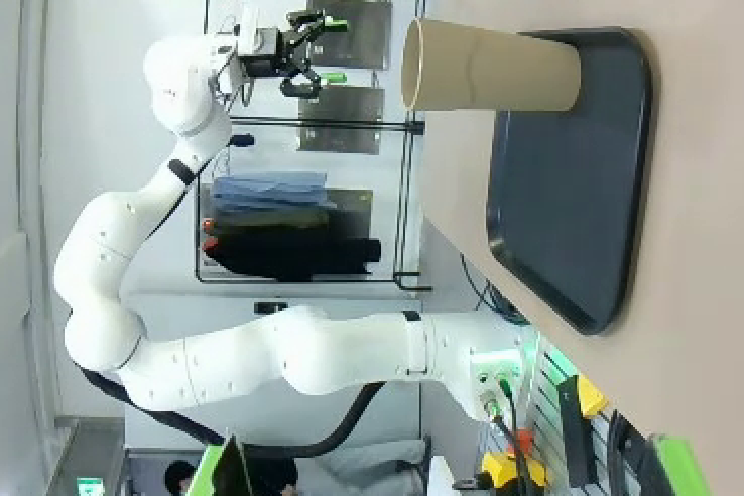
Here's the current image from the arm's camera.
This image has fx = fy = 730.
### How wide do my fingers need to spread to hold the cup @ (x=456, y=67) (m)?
It's about 0.070 metres across.

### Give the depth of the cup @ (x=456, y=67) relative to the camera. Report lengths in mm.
Roughly 623 millimetres from the viewpoint.

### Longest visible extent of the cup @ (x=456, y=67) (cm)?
Roughly 16.8 centimetres.

